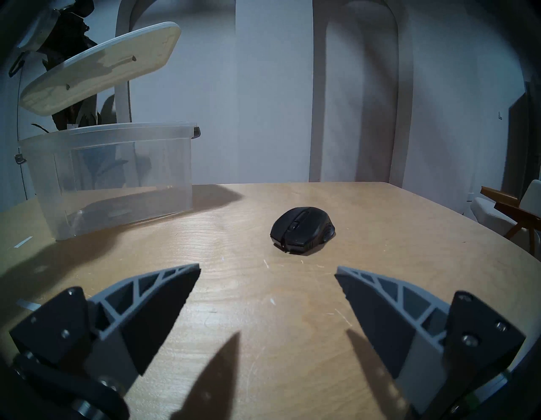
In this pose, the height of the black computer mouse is 3.6 cm.
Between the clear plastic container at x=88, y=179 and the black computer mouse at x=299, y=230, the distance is 31.2 cm.
